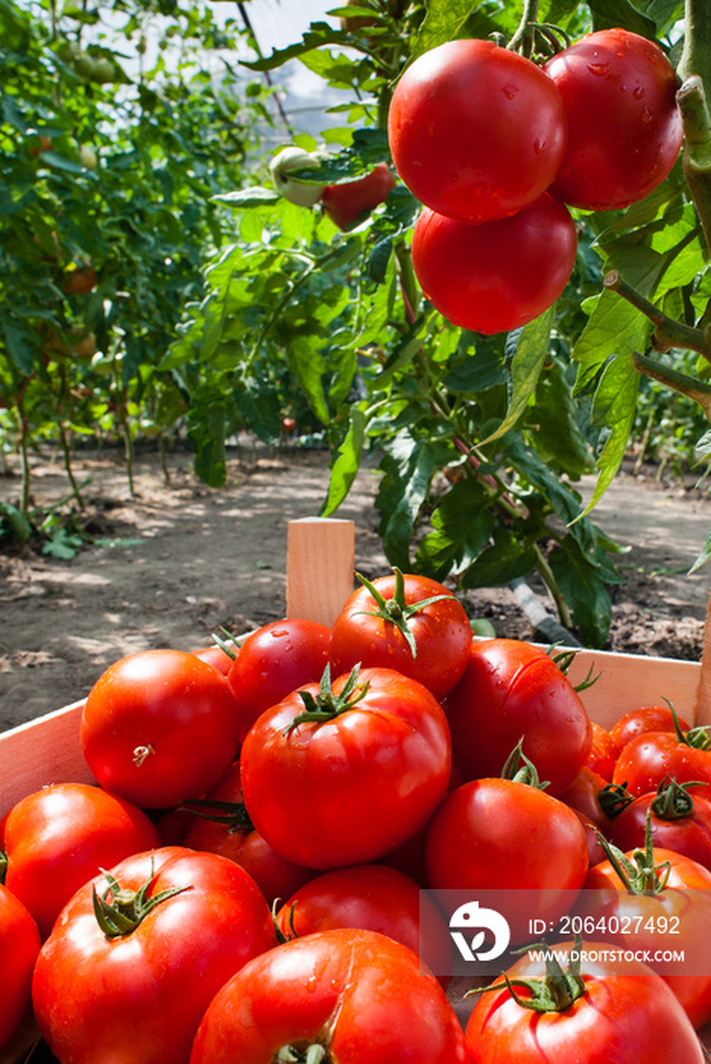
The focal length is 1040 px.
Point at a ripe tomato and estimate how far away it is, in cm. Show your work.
Position in the image: (333, 1008)
Opposite edges: (205, 1014), (448, 1002)
Size in pixels = sqrt((448 - 205)^2 + (1014 - 1002)^2) = 243 px
Actual size: about 8.0 cm
Depth = focal length * actual size / size in pixels = 1040 * 8.0 / 243 = 34.2 cm
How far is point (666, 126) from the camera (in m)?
0.359
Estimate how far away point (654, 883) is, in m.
0.429
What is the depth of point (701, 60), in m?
0.359
